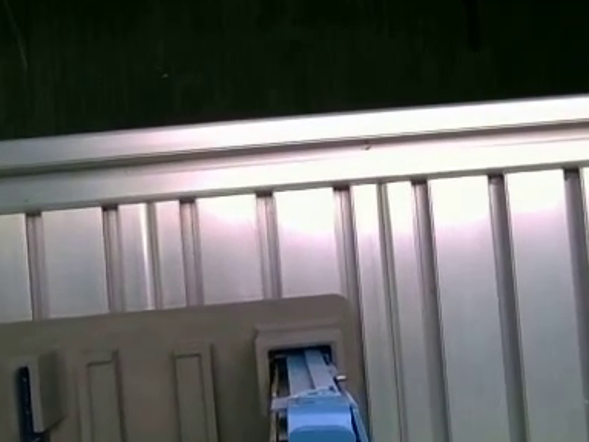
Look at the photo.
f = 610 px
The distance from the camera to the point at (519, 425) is 30.3 cm.
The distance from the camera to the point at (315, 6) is 110.3 cm.
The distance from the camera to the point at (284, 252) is 30.8 cm.
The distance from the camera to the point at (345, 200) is 31.2 cm.
